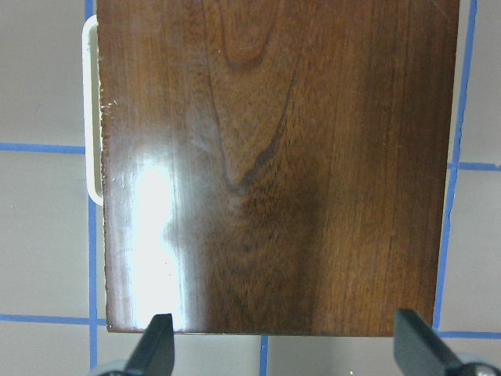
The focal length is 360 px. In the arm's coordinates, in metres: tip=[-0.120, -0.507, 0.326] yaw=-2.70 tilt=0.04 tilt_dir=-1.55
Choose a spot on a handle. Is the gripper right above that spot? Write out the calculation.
Handle: at (92, 164)
Where the gripper would land: (267, 249)
Offset right in the image: about -0.155 m
Offset up in the image: about 0.069 m
Image right, in the arm's axes = (cos(yaw), sin(yaw)) = (cos(-2.70), sin(-2.70)) = (-0.904, -0.427)
Image up, in the arm's axes = (-sin(yaw), cos(yaw)) = (0.427, -0.904)
Move = offset right * image right + offset up * image up = -0.155 * (-0.904, -0.427) + 0.069 * (0.427, -0.904) = (0.170, 0.004) m
Target = tip + move = (-0.120, -0.507) + (0.170, 0.004) = (0.050, -0.503) m
Distance to move = sqrt(0.170^2 + 0.004^2) = 0.170 m
Lined up (within 0.02 m)? 0.170 >= 0.02, so no
